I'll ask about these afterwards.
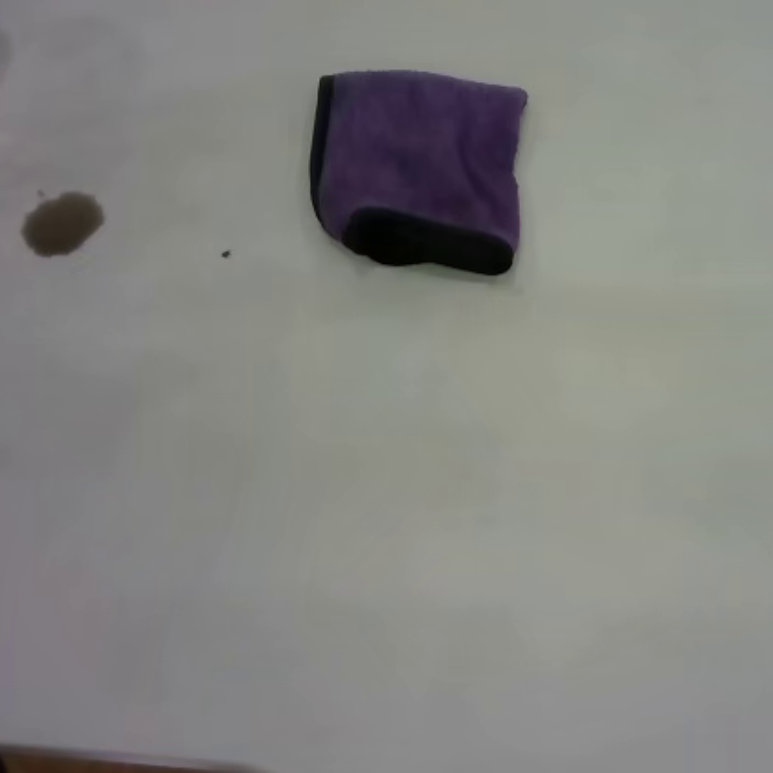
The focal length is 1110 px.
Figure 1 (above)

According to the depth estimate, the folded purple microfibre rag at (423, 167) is 58.7 cm from the camera.
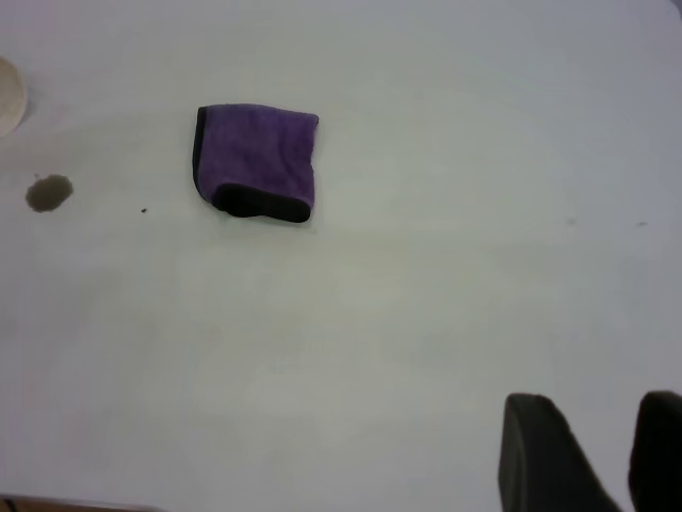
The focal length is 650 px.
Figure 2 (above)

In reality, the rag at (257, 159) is 10.7 cm wide.
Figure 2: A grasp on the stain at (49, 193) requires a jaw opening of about 4.1 cm.
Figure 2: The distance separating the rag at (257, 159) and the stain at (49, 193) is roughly 18.4 cm.
